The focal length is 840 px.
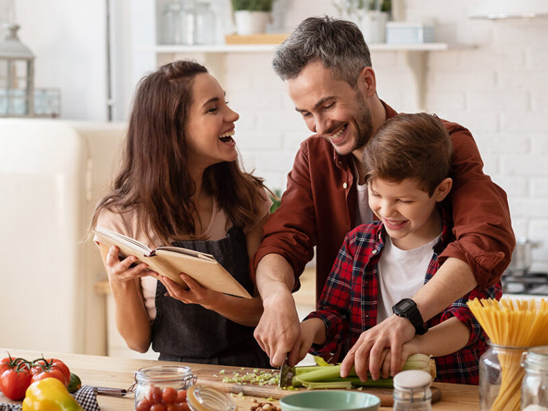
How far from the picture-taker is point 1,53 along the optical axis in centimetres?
388

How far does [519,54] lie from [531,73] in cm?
10

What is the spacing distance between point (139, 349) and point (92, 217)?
0.41 m

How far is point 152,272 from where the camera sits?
83.8 inches

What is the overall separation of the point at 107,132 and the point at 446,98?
1.51 m

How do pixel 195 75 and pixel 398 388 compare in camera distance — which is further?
pixel 195 75

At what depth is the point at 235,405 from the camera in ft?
5.56

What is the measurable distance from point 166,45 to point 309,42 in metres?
2.01

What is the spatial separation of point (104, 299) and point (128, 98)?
3.59 ft

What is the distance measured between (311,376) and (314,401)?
1.09 ft

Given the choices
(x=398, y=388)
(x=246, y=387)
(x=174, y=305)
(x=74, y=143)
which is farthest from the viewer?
(x=74, y=143)

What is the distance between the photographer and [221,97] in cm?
248

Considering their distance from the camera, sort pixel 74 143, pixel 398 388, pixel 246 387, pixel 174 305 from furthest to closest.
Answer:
1. pixel 74 143
2. pixel 174 305
3. pixel 246 387
4. pixel 398 388

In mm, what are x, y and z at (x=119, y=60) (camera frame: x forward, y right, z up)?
(4226, -772, 725)

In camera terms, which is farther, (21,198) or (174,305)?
(21,198)

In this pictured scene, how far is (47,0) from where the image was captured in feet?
14.0

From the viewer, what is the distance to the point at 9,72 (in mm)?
3909

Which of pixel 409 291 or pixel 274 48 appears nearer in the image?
pixel 409 291

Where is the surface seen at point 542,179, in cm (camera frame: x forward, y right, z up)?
(366, 118, 11)

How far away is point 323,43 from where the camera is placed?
7.26ft

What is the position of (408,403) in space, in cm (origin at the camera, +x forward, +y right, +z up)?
(143, 23, -34)

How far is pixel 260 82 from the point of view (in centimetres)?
406

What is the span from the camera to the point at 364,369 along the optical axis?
5.86 feet
